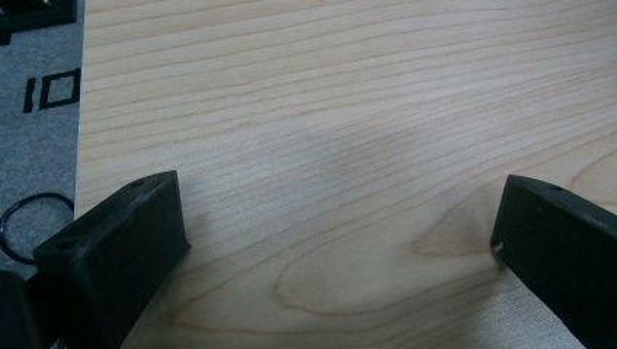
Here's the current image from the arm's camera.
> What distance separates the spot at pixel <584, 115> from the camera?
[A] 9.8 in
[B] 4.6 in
[B] 4.6 in
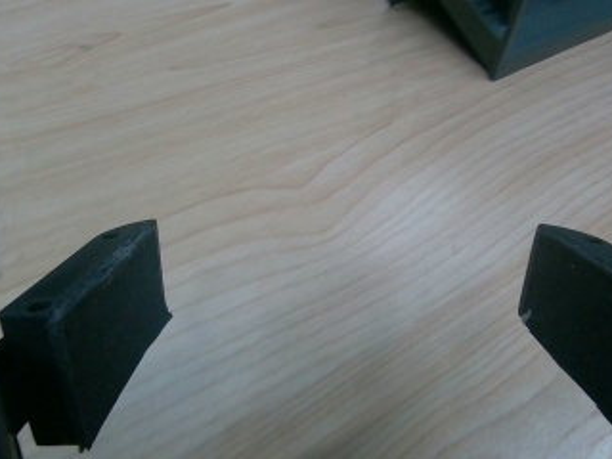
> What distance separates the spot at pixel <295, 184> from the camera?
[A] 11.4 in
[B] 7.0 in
[B] 7.0 in
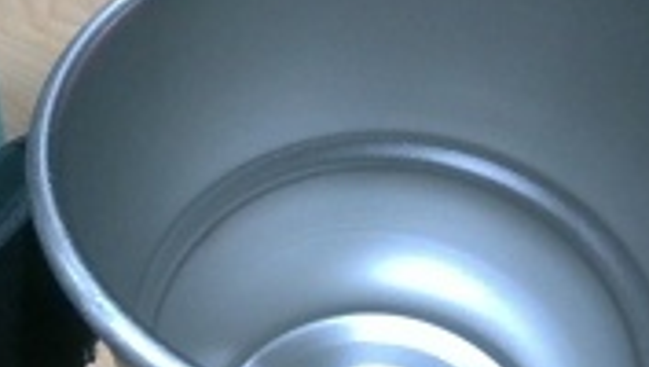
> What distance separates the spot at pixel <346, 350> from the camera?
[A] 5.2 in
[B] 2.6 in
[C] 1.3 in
[A] 5.2 in
